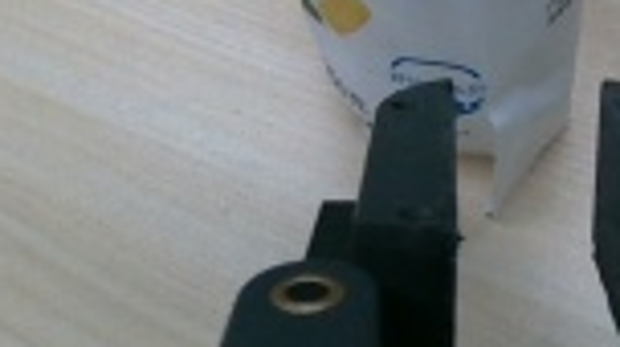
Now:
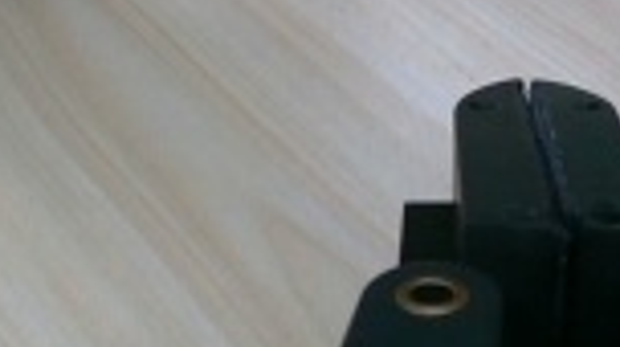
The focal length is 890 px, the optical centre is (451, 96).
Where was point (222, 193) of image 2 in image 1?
out of view
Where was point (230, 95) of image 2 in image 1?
out of view
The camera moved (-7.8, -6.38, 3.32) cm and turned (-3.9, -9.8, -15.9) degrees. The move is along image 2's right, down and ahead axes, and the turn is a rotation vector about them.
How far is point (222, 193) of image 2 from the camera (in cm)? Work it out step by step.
In image 1: out of view, so can't triangulate
Estimated depth ≈ 19.5 cm
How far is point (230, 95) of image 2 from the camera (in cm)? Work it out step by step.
In image 1: out of view, so can't triangulate
Estimated depth ≈ 21.0 cm
